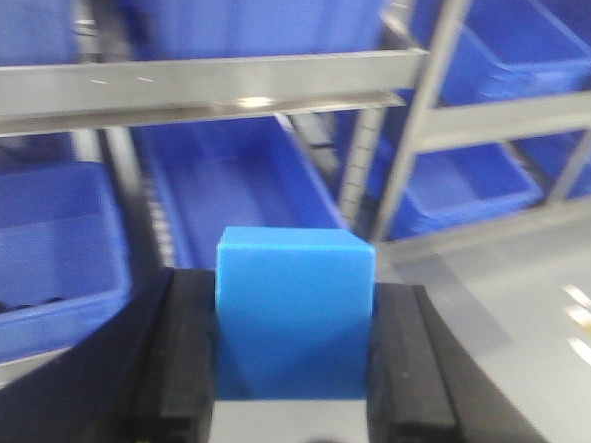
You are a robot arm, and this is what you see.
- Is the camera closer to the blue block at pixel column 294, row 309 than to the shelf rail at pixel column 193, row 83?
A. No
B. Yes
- B.
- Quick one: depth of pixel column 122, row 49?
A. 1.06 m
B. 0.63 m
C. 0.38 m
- B.
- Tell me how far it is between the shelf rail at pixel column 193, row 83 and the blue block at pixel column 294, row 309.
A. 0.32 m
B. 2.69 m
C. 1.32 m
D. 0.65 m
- D.
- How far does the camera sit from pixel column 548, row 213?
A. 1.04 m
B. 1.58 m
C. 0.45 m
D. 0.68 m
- B.
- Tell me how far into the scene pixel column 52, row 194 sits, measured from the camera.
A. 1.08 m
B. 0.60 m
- A.
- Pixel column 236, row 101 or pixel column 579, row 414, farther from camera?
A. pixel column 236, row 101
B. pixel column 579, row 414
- B.
